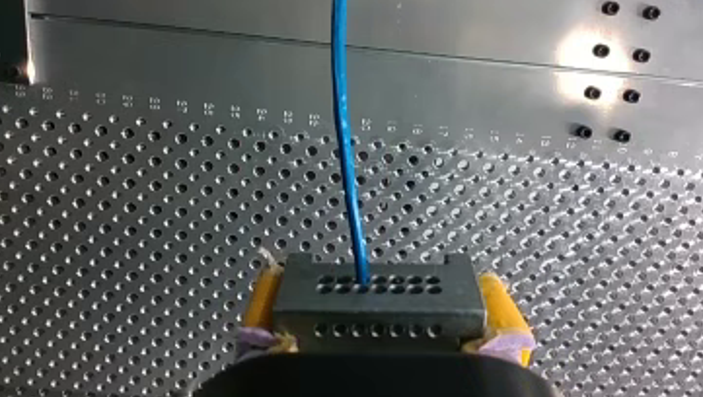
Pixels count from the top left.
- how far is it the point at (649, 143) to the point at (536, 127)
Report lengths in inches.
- Roughly 3.5 inches.
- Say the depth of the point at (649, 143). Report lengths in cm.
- I'd say 44.7 centimeters.
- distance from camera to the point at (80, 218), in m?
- Roughly 0.478 meters.
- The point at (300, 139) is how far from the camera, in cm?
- 45.6 centimeters from the camera.
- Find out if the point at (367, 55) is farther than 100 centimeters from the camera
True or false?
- False.
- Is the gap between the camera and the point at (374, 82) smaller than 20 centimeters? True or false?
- False.
